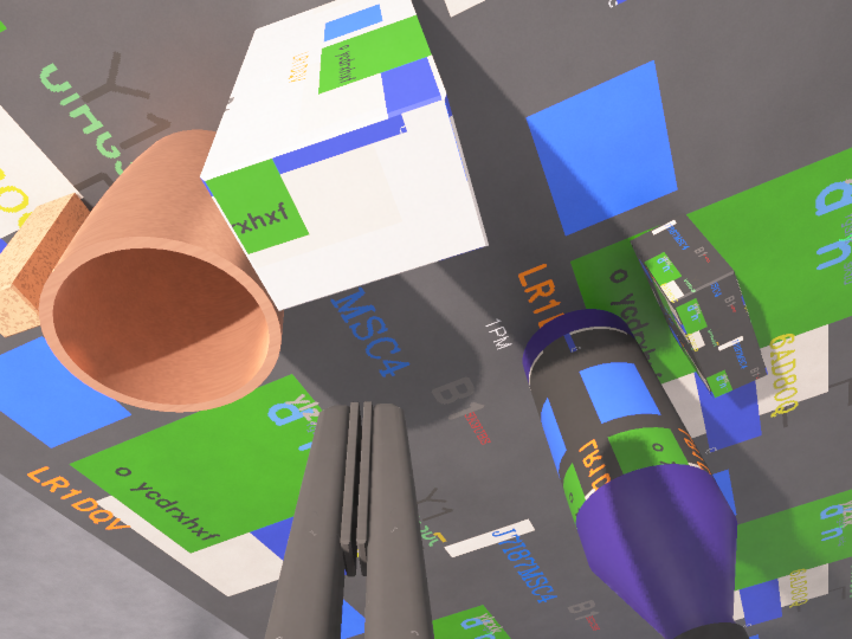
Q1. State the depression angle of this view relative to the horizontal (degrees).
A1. 51

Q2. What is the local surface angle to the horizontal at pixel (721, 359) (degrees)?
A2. 0

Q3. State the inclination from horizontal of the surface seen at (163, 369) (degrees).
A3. 89

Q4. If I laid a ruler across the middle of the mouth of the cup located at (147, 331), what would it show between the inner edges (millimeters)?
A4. 65

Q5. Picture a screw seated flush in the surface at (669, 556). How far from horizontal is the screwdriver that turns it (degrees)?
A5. 28

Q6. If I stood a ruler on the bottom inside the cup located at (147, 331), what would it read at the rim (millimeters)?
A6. 88

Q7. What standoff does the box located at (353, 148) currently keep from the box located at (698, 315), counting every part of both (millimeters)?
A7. 127

